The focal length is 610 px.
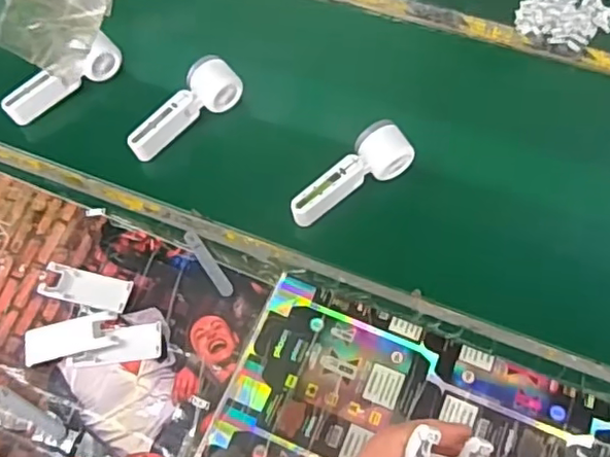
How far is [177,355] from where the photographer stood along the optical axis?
669 mm

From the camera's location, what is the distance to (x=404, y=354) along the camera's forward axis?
64.9 cm

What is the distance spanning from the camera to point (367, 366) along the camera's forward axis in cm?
64.9

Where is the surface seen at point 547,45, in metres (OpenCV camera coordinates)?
(0.334, -0.251, 0.836)

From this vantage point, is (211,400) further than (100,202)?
No

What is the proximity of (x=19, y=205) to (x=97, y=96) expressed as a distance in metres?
0.202

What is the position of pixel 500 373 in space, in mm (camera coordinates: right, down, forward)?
(206, 153, 641)

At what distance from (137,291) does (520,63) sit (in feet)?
1.971

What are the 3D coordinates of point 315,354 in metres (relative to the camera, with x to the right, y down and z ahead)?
(0.012, 0.137, 0.659)

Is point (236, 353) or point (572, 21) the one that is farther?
point (572, 21)

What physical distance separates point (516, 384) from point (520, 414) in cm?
3.1

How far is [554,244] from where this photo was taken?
1006 millimetres

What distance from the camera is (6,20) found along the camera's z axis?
0.926ft

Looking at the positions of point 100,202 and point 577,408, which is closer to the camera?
point 577,408

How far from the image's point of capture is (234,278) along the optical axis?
2.305 feet

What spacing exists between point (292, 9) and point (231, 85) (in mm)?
195

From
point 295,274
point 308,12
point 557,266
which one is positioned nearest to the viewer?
point 295,274

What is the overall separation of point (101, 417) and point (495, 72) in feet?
2.242

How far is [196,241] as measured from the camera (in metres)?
0.722

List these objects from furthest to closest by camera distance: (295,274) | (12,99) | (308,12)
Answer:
1. (308,12)
2. (12,99)
3. (295,274)

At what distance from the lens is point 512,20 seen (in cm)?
85.4

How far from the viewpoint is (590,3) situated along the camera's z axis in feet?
2.804

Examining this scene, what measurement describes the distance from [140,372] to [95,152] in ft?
1.219
